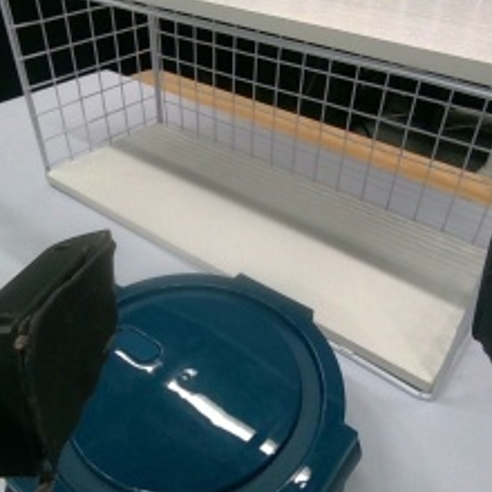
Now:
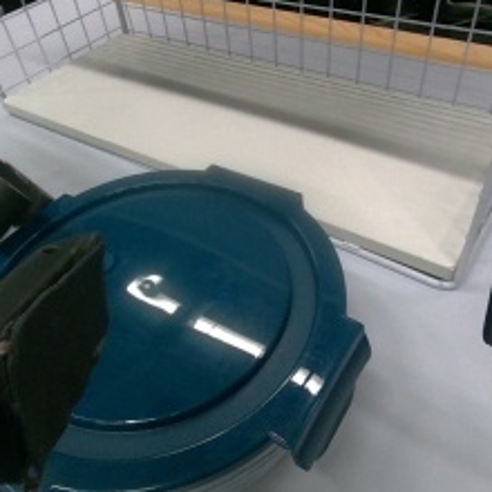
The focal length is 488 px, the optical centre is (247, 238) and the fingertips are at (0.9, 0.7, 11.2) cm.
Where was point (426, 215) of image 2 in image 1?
[411, 331]
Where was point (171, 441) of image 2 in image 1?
out of view
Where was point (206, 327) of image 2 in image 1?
[227, 423]
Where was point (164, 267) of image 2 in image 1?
[199, 361]
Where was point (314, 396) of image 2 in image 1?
out of view
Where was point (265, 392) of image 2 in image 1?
[271, 486]
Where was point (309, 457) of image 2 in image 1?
out of view
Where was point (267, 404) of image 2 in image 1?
out of view
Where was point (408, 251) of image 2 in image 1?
[394, 362]
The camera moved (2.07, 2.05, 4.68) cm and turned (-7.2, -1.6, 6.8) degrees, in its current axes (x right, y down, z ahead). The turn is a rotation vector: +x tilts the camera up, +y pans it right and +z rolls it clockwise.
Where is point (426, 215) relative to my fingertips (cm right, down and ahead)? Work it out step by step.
Same point in image 1: (411, 331)
Lens distortion: small
Corrected for the turn = (411, 331) rotated by (7.2, 1.6, -6.8) degrees = (430, 249)
Shift in y = 249 − 215 = 34 px
Pixels from centre = 249 − 238 = 11 px
Depth = (focal length × move down − pixels from centre × move ahead) / shift = (488 × 2.05 − 11 × 4.68) / 34 = (1000.4 − 51.48) / 34 = 948.92 / 34 = 27.9 cm
Right of the camera = (x − centre x) × depth / focal length = (426 − 247) × 27.9 / 488 = 10.2 cm
Down from the camera = (y − centre y) × depth / focal length = (215 − 238) × 27.9 / 488 = -1.3 cm
From the fingertips = (right, down, depth) − fingertips = (10.2, -1.3, 27.9) − (0.9, 0.7, 11.2) = (9.3, -2.0, 16.7) cm
If I closed now, would that point be between the fingertips? no
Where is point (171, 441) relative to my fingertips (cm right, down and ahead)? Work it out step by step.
Same point in image 1: out of view, so can't triangulate
Estimated depth ≈ 14.2 cm
Right of the camera = (x − centre x) × depth / focal length = (171 − 247) × 14.2 / 488 = -2.2 cm
Down from the camera = (y − centre y) × depth / focal length = (441 − 238) × 14.2 / 488 = 5.9 cm
From the fingertips = (right, down, depth) − fingertips = (-2.2, 5.9, 14.2) − (0.9, 0.7, 11.2) = (-3.1, 5.2, 3.0) cm
If I closed now, would that point be between the fingertips? no
